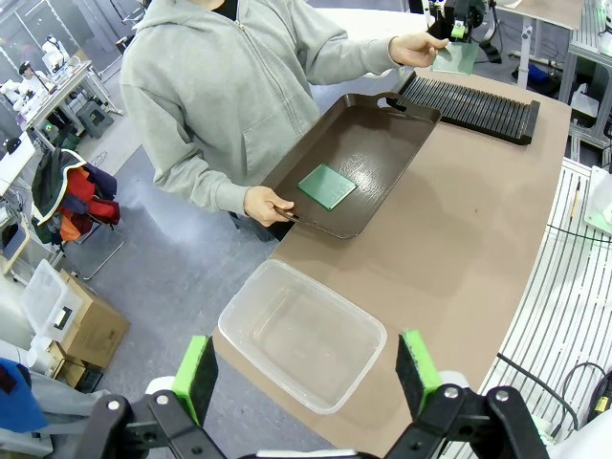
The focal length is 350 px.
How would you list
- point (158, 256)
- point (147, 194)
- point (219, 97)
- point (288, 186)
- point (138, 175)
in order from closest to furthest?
point (219, 97)
point (288, 186)
point (158, 256)
point (147, 194)
point (138, 175)

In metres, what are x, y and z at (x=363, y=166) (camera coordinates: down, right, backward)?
(-0.146, 0.124, -0.733)

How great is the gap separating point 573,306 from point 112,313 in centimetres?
223.3

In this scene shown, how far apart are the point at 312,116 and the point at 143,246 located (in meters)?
1.97

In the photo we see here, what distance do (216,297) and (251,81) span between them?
1482 millimetres

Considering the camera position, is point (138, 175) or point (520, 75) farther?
point (138, 175)

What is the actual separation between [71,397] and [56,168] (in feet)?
4.68

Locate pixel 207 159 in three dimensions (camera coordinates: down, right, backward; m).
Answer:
(-0.195, -0.260, -0.860)

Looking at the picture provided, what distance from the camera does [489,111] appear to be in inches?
36.06

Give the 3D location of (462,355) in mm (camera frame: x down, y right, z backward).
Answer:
(249, 319, -629)

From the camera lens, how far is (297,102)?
816mm

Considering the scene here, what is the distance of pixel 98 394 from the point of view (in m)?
1.71

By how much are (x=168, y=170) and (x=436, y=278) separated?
66.9 cm

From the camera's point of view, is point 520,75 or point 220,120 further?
point 520,75

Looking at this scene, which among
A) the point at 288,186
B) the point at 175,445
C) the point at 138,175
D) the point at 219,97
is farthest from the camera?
the point at 138,175

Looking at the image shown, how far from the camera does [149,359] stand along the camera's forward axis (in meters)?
1.83

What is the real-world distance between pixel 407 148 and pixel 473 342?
438mm

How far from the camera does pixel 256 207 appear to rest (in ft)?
2.39

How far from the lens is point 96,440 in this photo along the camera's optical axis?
2.89 inches

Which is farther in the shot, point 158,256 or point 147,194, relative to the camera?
point 147,194

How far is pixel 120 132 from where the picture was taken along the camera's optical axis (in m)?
3.49

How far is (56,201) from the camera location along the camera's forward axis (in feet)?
5.99

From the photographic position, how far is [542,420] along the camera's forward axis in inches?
22.87
